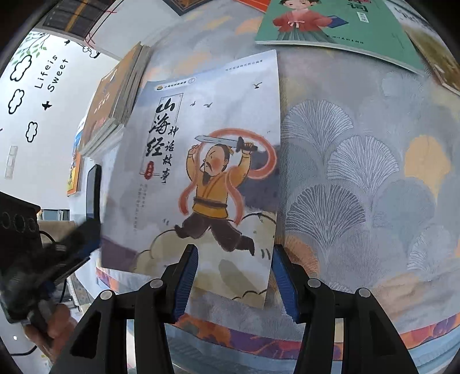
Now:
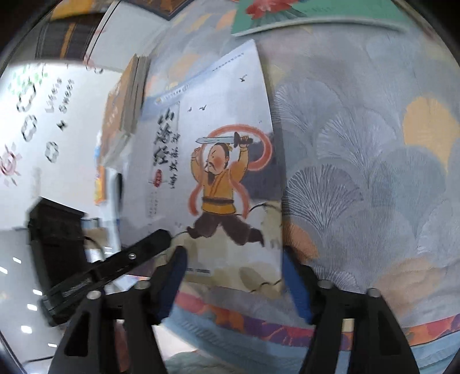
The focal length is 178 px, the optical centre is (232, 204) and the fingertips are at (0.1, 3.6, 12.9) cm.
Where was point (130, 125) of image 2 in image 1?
[122, 113]
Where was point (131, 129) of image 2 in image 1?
[122, 118]
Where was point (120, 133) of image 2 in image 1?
[109, 120]
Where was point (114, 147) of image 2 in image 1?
[99, 135]
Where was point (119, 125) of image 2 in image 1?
[109, 111]
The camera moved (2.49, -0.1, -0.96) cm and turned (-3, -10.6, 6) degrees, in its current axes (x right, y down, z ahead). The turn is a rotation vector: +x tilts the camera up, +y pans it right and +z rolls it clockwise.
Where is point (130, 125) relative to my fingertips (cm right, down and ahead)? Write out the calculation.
Match in image 1: (122, 113)
Lens distortion: too large to triangulate
Estimated depth: about 22.7 cm
Right of the camera: about -16.0 cm
Down from the camera: about -12.5 cm
Offset = (right, down, depth) - fingertips = (-16.0, -12.5, 22.7) - (0.1, 3.6, 12.9) = (-16.1, -16.1, 9.8) cm
If I closed now, would that point be between the fingertips? no
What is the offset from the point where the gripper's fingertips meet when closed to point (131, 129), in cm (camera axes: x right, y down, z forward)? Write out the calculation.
Match in image 1: (122, 118)
Lens distortion: too large to triangulate
Estimated depth: about 22.8 cm
Right of the camera: about -15.7 cm
Down from the camera: about -11.7 cm
Offset = (right, down, depth) - fingertips = (-15.7, -11.7, 22.8) - (0.1, 3.6, 12.9) = (-15.8, -15.3, 9.9) cm
If I closed now, would that point be between the fingertips? no
